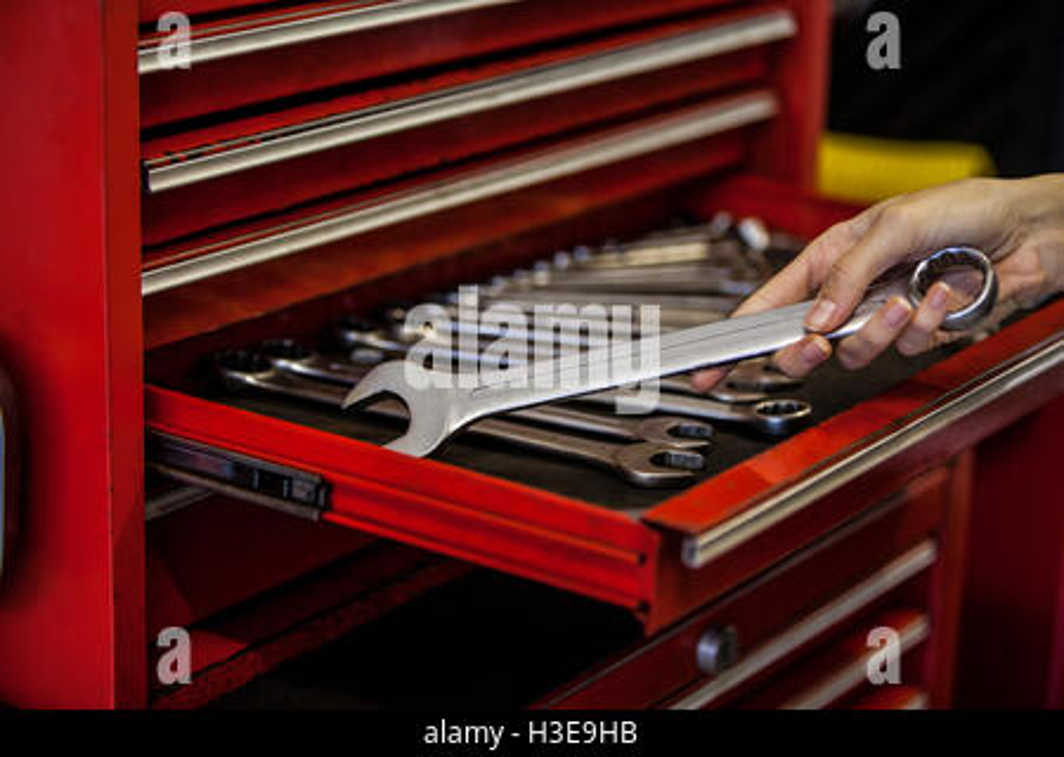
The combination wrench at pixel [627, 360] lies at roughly 4 feet from the camera.
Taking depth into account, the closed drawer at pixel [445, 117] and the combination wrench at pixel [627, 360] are 1 foot apart.
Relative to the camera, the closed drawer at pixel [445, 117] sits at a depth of 5 feet.
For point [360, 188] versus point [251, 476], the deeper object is point [360, 188].
